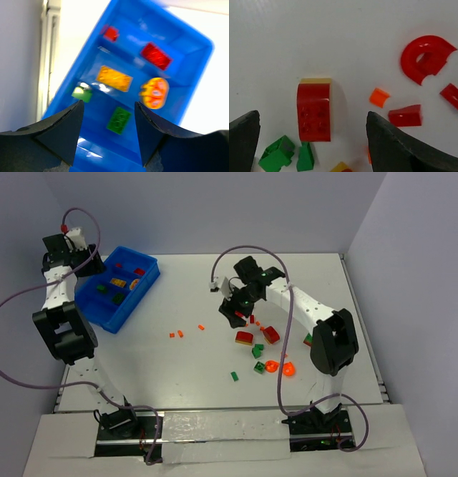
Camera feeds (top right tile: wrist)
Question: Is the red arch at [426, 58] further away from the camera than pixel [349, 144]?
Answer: no

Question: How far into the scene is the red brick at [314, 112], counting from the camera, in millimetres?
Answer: 234 mm

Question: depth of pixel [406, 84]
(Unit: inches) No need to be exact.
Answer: 10 in

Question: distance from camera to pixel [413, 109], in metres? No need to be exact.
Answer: 0.26 m

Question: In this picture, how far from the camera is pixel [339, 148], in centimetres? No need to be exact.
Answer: 29 cm

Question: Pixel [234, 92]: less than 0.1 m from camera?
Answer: no

